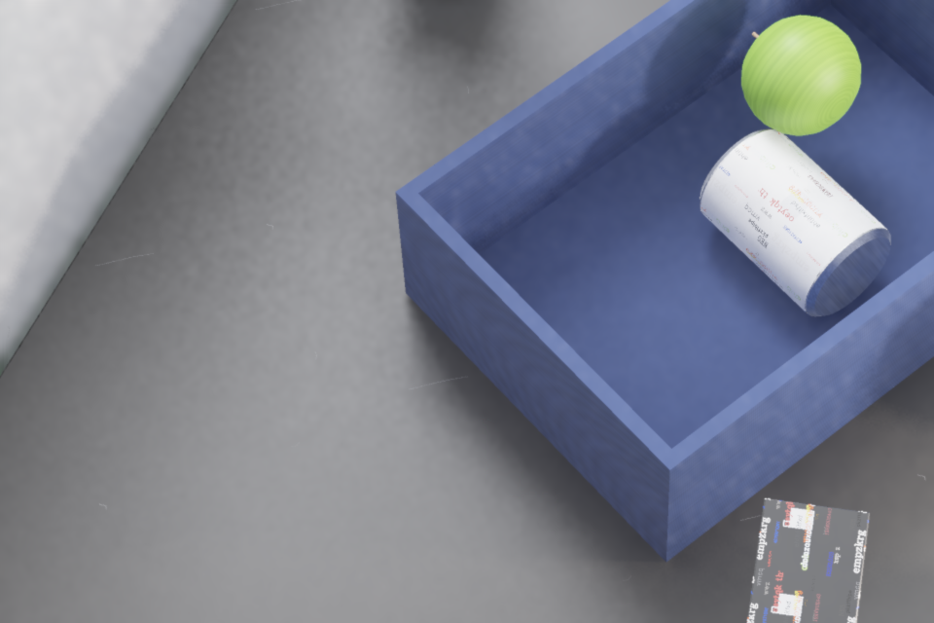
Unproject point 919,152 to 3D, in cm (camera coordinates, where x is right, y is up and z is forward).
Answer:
(30.4, 10.7, 209.0)

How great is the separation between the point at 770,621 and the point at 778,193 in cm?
39.7

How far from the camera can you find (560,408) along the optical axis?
1932 mm

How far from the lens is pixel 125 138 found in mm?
2105

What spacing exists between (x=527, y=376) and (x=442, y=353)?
0.312ft

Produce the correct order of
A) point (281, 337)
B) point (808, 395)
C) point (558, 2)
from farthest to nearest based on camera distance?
point (558, 2)
point (281, 337)
point (808, 395)

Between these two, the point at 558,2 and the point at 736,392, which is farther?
the point at 558,2

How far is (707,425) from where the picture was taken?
185.2 cm

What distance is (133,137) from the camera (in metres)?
2.118

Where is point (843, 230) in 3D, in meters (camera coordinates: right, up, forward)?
(0.238, 0.051, 1.972)

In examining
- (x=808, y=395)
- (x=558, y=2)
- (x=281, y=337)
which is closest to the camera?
(x=808, y=395)

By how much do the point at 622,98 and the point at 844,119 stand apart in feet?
0.543

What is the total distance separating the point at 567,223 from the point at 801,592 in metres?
0.453

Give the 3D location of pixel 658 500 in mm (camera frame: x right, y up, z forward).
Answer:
(116, -115, 1886)

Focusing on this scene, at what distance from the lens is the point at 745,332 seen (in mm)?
2021

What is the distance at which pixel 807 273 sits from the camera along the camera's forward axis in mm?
1975

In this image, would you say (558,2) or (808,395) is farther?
(558,2)

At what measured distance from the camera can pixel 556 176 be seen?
2.057 metres

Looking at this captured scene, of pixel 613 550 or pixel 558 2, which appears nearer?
pixel 613 550

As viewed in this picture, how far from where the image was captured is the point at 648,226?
2.067 metres

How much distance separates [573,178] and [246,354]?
0.249 m

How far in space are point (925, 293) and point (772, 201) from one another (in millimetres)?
126

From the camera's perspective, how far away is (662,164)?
2092 millimetres
